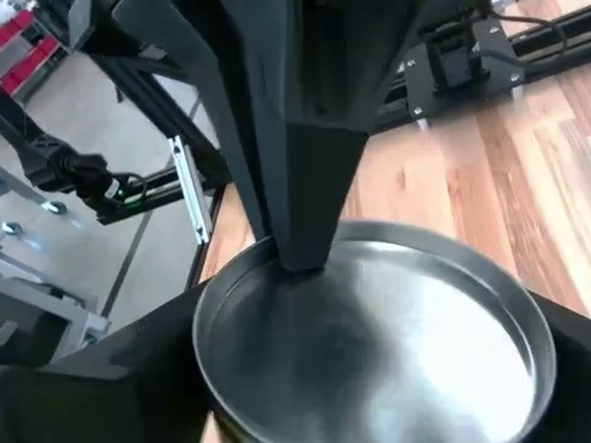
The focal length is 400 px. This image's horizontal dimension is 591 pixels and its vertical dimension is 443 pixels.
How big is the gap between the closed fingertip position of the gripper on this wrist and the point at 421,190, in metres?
0.346

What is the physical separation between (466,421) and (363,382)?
0.020 m

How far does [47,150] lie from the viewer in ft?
2.062

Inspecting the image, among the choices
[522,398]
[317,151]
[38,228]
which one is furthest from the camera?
[38,228]

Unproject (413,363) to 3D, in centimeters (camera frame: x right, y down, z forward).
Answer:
(2.4, 2.9, 8.1)

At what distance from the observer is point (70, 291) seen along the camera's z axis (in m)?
1.281

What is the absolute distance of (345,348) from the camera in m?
0.085

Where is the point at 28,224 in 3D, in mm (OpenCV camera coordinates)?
(-2039, 24, 3117)

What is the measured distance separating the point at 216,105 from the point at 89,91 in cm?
478.7

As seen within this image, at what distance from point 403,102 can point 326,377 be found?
47.3cm

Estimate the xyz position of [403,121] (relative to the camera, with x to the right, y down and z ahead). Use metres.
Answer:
(0.136, -0.127, 0.501)

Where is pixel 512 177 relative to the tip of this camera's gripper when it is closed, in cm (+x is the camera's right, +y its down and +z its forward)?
(19.6, -6.2, 27.0)

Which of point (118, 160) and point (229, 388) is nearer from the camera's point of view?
point (229, 388)

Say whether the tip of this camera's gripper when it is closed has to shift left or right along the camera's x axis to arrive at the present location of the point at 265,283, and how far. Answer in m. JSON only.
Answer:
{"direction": "left", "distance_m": 0.022}

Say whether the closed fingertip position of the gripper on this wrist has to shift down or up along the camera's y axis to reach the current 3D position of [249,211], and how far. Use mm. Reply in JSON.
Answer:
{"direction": "up", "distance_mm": 22}

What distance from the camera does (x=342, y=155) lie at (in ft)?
0.317

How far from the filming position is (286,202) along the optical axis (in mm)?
94

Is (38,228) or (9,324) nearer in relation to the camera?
(9,324)

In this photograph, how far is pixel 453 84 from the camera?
0.458 meters

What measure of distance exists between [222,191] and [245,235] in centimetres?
12.6

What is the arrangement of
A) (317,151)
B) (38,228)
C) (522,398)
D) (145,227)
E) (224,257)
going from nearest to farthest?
(522,398), (317,151), (224,257), (145,227), (38,228)

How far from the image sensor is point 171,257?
1946 mm

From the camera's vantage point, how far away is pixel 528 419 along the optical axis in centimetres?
6.8

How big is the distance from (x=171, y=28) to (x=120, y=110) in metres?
3.697

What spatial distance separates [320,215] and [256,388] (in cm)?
4.2

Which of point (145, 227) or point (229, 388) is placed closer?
point (229, 388)

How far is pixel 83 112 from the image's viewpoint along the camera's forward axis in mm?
3864
